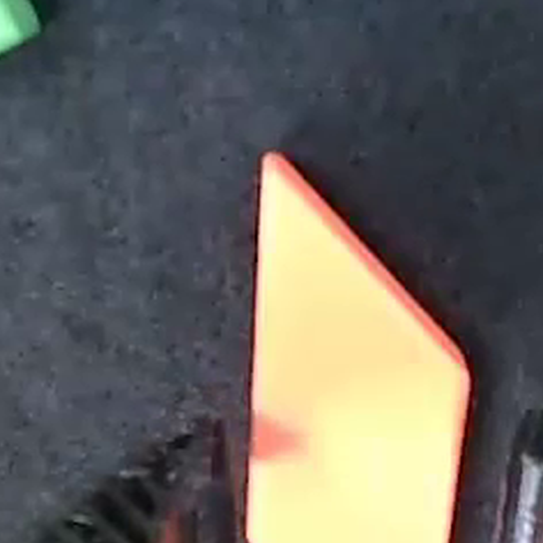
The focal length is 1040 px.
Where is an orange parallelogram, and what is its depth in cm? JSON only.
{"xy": [350, 350], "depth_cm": 12.5}
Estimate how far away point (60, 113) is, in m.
0.120
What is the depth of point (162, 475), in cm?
11.6
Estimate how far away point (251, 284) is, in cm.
12.6
